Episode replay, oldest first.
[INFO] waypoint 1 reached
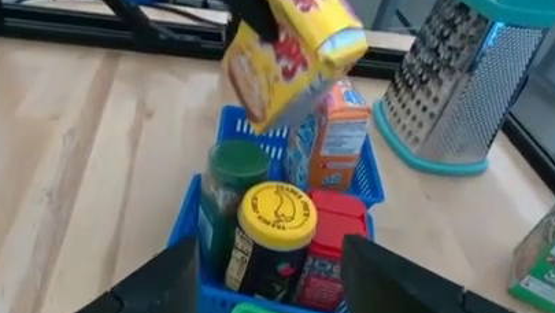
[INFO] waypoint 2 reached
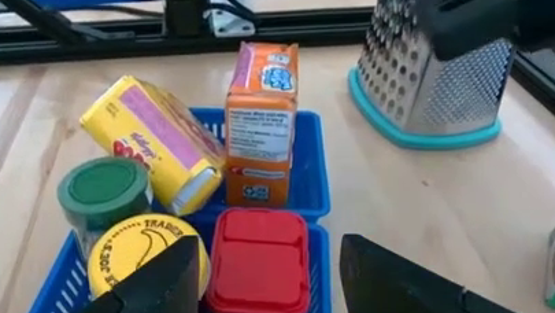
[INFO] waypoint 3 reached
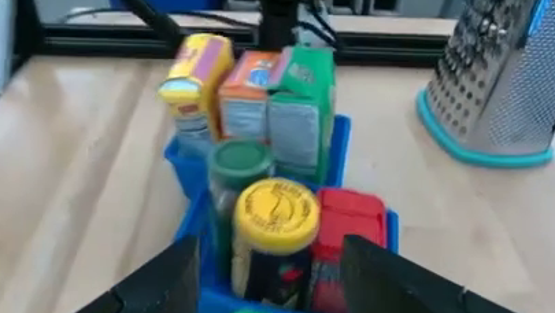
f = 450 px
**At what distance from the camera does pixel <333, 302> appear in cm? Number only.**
29.1

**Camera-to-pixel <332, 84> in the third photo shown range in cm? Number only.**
35.3

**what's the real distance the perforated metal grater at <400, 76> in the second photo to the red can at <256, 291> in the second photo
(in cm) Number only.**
27.9

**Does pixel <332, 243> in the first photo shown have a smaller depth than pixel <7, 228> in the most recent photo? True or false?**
true

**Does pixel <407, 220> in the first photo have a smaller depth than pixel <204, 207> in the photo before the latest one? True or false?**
false

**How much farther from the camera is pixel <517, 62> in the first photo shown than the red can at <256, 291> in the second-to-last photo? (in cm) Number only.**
29.1

